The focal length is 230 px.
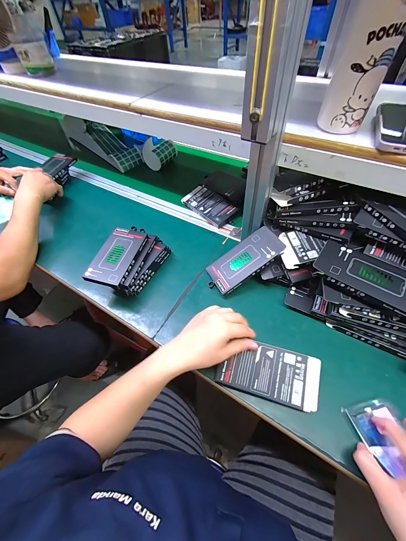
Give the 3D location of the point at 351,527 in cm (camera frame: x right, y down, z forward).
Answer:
(47.8, 82.6, 72.9)

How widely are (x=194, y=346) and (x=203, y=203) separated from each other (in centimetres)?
40.1

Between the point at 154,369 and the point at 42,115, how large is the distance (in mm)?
1399

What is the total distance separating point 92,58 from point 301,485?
134.3cm

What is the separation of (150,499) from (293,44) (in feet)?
1.67

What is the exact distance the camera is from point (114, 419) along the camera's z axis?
1.042 feet

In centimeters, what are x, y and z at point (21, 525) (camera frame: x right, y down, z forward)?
(-13.8, 19.4, 17.2)

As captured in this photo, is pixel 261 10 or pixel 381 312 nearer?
pixel 261 10

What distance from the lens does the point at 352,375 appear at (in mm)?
364

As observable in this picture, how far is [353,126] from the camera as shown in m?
0.34

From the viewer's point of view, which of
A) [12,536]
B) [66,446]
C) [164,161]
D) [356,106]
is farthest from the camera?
[164,161]

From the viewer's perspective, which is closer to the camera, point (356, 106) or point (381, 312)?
point (356, 106)

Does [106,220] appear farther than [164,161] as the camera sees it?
No

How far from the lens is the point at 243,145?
16.54 inches

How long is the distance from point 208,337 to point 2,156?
1020mm

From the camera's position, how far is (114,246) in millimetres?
465

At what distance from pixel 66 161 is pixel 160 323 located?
24.12 inches

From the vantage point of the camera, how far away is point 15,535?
0.16 metres

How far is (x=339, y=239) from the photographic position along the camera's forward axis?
0.40 m

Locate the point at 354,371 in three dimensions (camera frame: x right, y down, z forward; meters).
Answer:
(0.245, 0.164, 0.367)

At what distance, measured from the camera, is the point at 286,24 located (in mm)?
227

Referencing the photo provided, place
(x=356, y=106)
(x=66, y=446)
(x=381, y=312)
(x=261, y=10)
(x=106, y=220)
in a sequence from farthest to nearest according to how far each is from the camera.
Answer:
(x=106, y=220)
(x=381, y=312)
(x=356, y=106)
(x=66, y=446)
(x=261, y=10)

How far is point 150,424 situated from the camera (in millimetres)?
518
